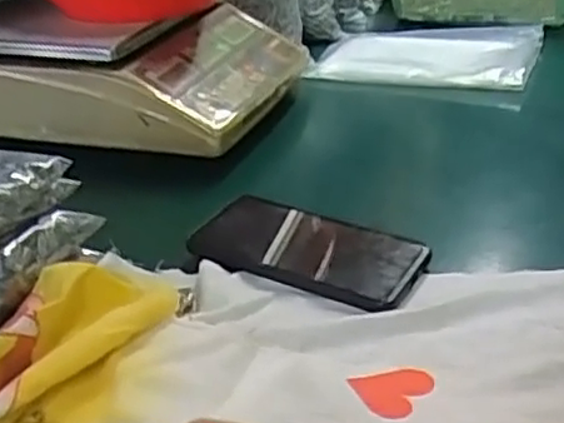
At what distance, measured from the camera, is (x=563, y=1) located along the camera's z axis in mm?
983

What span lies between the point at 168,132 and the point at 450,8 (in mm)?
531

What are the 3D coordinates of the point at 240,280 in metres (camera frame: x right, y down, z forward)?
(-0.028, 0.048, 0.542)

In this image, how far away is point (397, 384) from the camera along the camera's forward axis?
43.9cm

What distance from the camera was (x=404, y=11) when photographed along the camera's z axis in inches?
45.03

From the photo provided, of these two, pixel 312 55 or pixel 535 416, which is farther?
pixel 312 55

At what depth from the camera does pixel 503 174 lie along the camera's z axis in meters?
0.673

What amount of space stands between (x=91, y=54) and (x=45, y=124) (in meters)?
0.090

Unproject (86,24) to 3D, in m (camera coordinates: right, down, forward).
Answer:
(-0.184, -0.176, 0.766)

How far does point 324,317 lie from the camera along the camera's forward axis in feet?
1.639

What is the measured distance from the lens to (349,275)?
0.525m

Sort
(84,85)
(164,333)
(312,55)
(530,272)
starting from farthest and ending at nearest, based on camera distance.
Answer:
(312,55)
(84,85)
(530,272)
(164,333)

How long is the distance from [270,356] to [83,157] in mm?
351

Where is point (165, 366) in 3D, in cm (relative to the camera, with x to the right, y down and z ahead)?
(-6.7, 9.0, 45.8)

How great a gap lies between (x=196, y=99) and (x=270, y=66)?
13.6 centimetres

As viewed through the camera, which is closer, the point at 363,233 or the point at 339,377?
the point at 339,377

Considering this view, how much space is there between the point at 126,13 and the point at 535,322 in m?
0.518

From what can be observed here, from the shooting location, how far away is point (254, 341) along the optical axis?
1.562 feet

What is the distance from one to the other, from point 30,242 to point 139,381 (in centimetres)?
12.5

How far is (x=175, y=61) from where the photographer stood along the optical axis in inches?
29.70

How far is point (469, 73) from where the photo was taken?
34.13 inches

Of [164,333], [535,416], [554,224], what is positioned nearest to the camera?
[535,416]

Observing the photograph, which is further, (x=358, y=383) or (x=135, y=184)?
(x=135, y=184)
